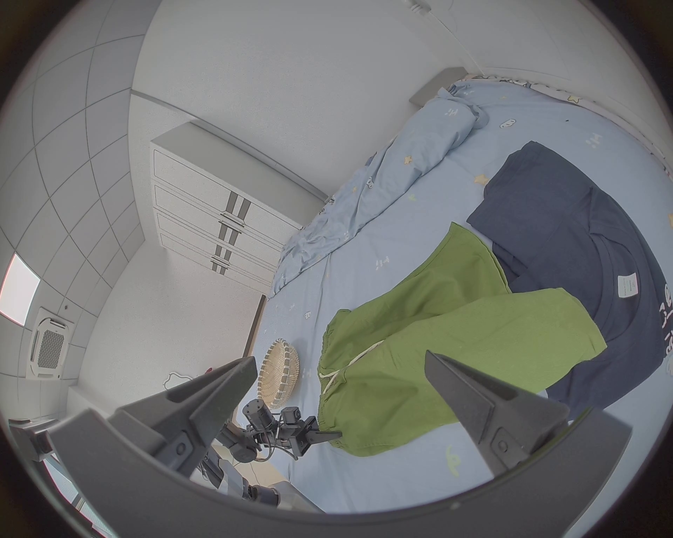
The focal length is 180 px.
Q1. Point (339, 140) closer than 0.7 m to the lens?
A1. No

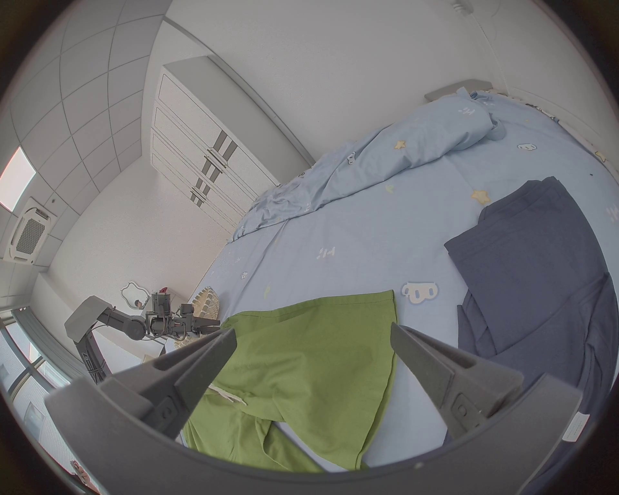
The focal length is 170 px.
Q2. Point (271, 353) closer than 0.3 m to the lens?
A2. Yes

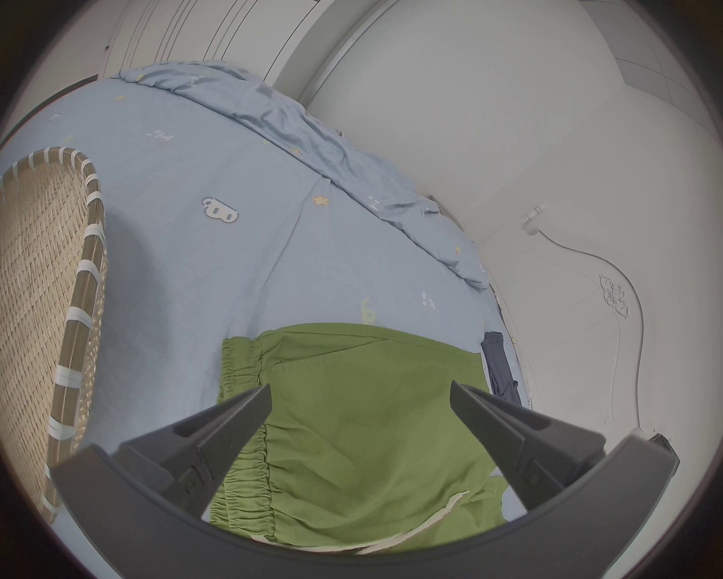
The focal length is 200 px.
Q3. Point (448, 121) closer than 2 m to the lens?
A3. Yes

